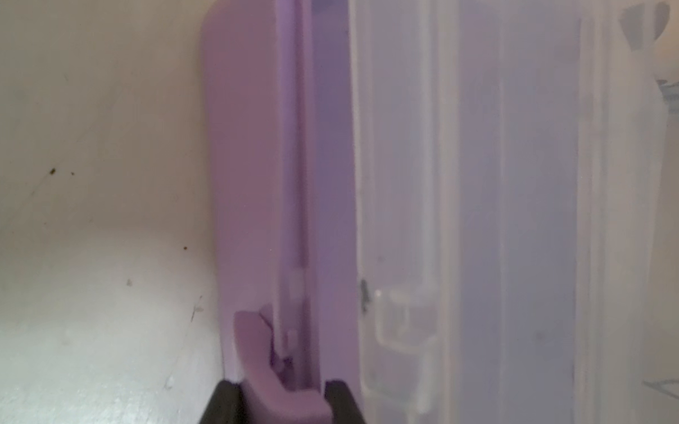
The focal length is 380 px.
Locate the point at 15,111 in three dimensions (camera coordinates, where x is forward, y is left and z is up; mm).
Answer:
(97, 97, 28)

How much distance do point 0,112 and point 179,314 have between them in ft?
0.282

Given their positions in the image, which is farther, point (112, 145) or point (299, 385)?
point (112, 145)

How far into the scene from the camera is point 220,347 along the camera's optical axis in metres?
0.152

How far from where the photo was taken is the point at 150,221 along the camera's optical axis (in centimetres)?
12.8

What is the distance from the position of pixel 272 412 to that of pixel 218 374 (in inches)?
3.44

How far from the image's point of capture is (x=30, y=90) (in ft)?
0.326

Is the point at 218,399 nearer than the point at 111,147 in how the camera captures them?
Yes

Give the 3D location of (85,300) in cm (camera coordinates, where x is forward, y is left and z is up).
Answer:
(11.6, 8.5, -2.8)

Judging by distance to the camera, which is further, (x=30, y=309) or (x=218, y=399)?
(x=30, y=309)

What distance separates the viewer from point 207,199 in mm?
142

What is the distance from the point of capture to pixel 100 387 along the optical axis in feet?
0.399

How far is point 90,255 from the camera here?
0.379 feet

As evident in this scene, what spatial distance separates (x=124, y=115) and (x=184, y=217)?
0.132 feet

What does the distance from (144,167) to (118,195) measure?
0.042 feet

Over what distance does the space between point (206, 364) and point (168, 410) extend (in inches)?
0.78

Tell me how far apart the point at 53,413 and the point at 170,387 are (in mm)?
39

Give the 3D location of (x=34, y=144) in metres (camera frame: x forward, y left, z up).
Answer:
(0.101, 0.094, 0.019)

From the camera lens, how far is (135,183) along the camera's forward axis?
12.3 centimetres

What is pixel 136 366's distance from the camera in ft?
0.425

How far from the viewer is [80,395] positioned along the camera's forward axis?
4.64 inches
